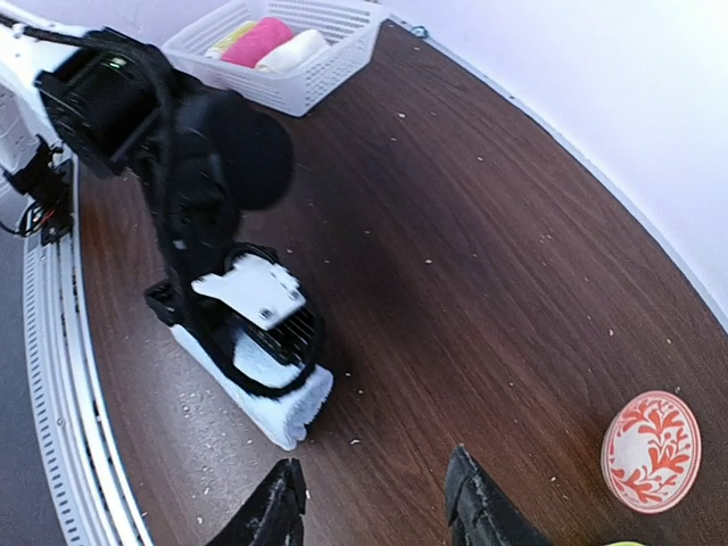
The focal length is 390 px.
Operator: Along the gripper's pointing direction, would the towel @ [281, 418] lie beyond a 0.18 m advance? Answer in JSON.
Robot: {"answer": false}
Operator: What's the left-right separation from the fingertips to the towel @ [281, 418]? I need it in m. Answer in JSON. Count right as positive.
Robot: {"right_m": -0.068}
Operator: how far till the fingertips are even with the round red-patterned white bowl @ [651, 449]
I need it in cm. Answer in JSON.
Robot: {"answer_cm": 12.6}
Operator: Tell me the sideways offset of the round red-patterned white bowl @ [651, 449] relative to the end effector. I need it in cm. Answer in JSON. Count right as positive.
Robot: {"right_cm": 27.6}
